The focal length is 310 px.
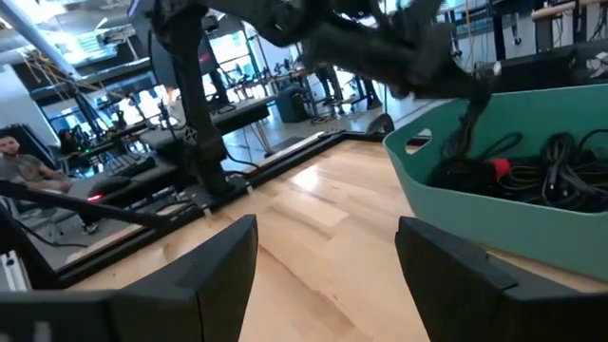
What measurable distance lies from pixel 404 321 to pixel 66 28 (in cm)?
544.6

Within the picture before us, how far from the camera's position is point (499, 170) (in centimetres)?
35.8

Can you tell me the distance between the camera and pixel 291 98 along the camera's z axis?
4.938 m

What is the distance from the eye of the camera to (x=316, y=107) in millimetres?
4911

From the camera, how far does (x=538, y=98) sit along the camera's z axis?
37.3 cm

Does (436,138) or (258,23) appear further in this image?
(436,138)

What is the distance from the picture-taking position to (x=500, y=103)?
407mm

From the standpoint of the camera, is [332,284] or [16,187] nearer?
[332,284]

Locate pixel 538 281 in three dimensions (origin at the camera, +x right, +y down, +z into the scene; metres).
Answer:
(0.048, 0.022, 0.062)

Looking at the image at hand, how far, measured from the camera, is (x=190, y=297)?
0.057m

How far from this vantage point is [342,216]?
49.4 cm

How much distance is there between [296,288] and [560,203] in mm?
295

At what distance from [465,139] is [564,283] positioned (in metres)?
0.196

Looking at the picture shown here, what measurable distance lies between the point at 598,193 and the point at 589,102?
4.45 inches

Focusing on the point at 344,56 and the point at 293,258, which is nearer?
the point at 344,56

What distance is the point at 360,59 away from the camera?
0.341m

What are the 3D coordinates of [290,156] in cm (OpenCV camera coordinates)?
(-3.1, -4.5, 83.6)
